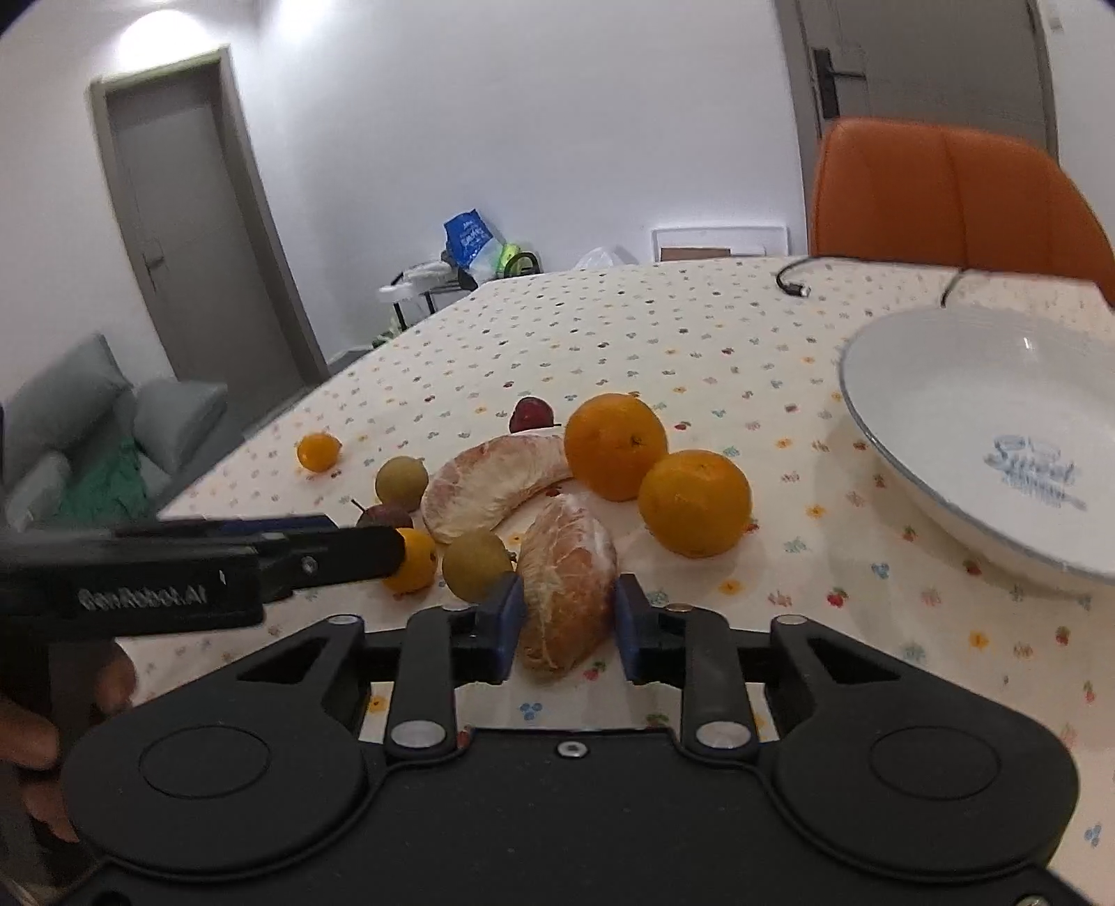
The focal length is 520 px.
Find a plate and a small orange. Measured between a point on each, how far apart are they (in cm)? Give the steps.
Plate: pixel (989, 410), depth ≈ 20.0 cm
Small orange: pixel (613, 438), depth ≈ 20.3 cm
Difference across the image ≈ 19.5 cm
Depth difference = 20.3 - 20.0 = 0.3 cm
Total distance = √(difference across the image² + depth difference²) = √(19.5² + 0.3²) = 19.5 cm
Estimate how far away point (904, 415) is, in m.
0.20
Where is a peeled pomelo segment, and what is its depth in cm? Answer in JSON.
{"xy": [566, 555], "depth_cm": 13.6}
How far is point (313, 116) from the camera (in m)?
1.88
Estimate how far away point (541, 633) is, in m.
0.13
